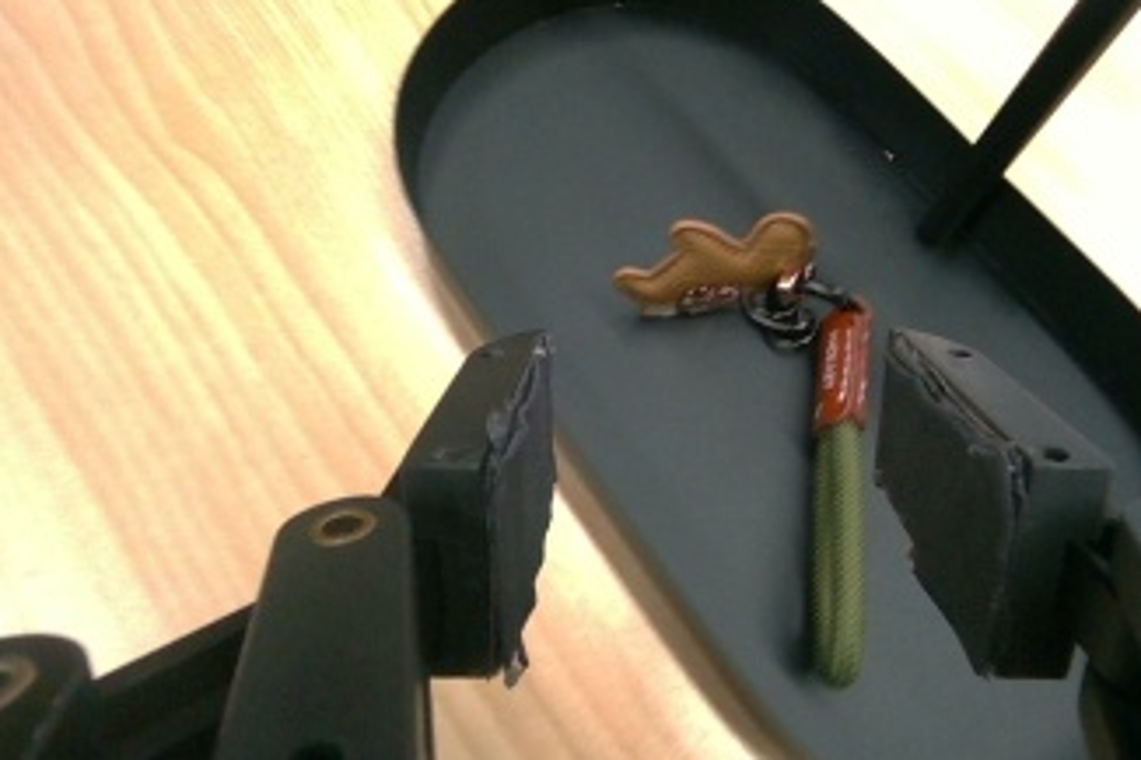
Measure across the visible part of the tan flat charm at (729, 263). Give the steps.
Real size ≈ 5.6 cm
Opposite edges: (613, 274), (808, 257)
Size in pixels = sqrt((808 - 613)^2 + (274 - 257)^2) = 196 px
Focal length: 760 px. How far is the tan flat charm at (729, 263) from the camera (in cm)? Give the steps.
Distance from the camera = focal length * real size / size in pixels = 760 * 5.6 / 196 = 21.7 cm
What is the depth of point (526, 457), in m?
0.085
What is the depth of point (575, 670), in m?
0.198
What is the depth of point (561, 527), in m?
0.212
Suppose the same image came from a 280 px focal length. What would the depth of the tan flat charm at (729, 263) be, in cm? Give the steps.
Distance from the camera = focal length * real size / size in pixels = 280 * 5.6 / 196 = 8.0 cm
